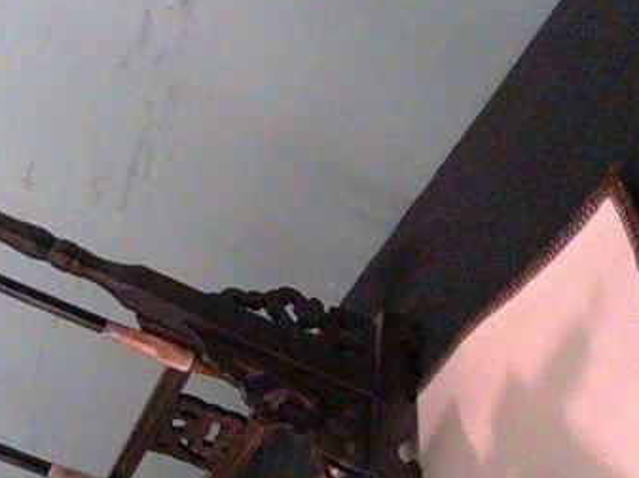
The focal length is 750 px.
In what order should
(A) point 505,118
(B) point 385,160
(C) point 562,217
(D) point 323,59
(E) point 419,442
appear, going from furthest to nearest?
(B) point 385,160
(D) point 323,59
(A) point 505,118
(E) point 419,442
(C) point 562,217

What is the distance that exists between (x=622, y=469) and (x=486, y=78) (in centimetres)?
25.8

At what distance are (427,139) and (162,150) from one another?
0.517 feet

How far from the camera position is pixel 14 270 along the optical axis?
53.0 centimetres

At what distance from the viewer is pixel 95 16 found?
0.407m

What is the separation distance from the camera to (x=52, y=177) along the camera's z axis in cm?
47.4

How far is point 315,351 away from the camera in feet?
1.042

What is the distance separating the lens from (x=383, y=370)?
328mm

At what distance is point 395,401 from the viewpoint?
0.319 meters

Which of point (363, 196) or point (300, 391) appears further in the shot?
point (363, 196)

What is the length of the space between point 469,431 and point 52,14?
12.11 inches

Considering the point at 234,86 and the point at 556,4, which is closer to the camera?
the point at 556,4

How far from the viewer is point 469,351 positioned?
0.297m

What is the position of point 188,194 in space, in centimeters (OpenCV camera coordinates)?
(-8.3, -2.7, 47.4)

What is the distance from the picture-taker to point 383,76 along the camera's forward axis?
0.413 metres

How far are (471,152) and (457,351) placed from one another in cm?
13.7

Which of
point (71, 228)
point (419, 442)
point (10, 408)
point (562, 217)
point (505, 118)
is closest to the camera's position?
point (562, 217)

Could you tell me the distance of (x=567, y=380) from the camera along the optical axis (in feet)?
0.759

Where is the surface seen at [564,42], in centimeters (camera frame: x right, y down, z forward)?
(11.0, -8.8, 35.0)

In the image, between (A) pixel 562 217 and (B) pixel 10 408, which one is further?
(B) pixel 10 408

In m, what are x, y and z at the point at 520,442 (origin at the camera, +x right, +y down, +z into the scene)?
(0.065, 0.066, 0.239)

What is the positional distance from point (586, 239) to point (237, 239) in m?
0.279

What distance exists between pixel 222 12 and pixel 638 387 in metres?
0.288
